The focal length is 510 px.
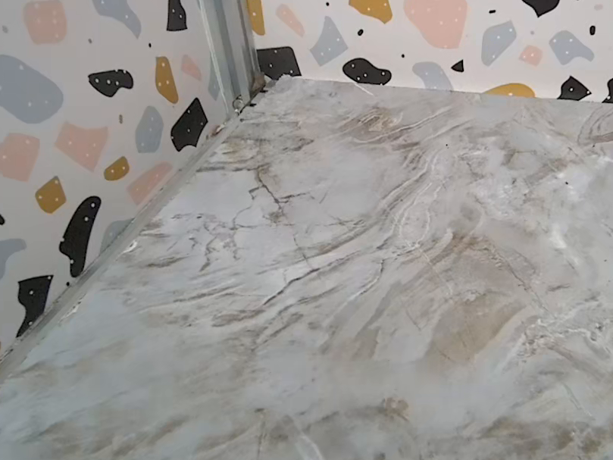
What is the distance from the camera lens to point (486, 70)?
466mm

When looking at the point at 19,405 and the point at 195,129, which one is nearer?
the point at 19,405

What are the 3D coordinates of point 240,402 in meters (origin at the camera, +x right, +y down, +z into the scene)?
(-0.028, 0.074, 0.241)

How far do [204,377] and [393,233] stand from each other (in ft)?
0.444

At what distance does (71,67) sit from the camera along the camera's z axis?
38.0 centimetres

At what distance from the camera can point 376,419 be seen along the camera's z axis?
8.74 inches

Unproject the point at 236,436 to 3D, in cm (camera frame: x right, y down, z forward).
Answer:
(-2.9, 8.4, 22.8)

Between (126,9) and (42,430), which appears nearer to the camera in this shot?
(42,430)

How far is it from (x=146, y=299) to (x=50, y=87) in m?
0.161

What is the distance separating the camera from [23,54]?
13.68 inches

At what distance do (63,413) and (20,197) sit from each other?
0.157m

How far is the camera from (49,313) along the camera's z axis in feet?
1.240

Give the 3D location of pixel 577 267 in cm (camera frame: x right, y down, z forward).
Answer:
(15.4, 2.1, 27.0)

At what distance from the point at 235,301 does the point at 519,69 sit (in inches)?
13.33

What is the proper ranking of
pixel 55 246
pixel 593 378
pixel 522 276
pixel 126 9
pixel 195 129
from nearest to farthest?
pixel 593 378
pixel 522 276
pixel 55 246
pixel 126 9
pixel 195 129

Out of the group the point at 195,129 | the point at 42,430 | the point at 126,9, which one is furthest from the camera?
the point at 195,129

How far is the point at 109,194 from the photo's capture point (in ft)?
1.392

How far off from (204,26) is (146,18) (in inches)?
3.05

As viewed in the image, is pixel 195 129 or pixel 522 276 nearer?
pixel 522 276

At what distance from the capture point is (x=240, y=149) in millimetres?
417

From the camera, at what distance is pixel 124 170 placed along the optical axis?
43.7 centimetres

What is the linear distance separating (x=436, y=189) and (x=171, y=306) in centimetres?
18.2

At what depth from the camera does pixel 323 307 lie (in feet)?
0.908
